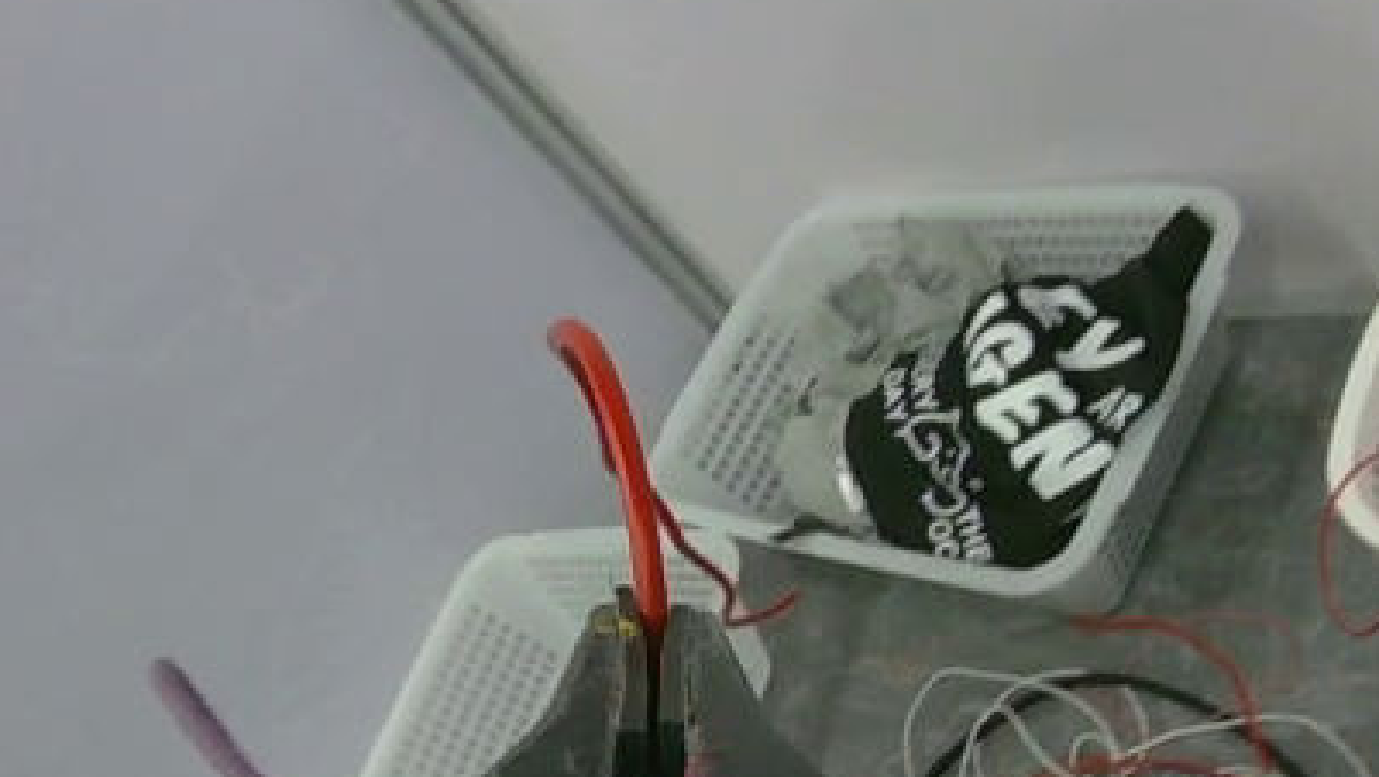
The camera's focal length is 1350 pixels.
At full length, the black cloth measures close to 24.2 centimetres.
